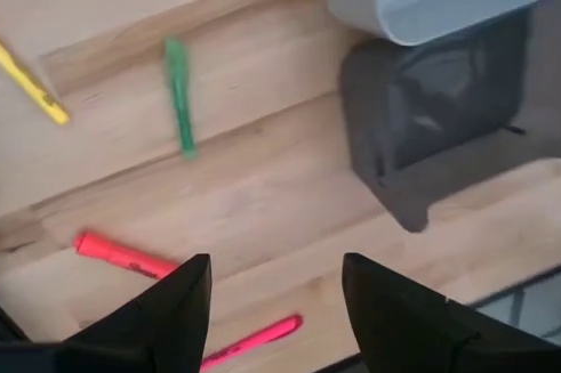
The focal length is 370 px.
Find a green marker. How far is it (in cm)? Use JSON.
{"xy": [176, 56], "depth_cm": 26.0}
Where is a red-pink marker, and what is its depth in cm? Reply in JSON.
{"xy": [287, 325], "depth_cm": 40.5}
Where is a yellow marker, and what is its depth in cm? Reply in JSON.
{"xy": [3, 56], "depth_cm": 23.0}
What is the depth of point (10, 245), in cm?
29.7
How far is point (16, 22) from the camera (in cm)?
22.9
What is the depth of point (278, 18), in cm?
26.5
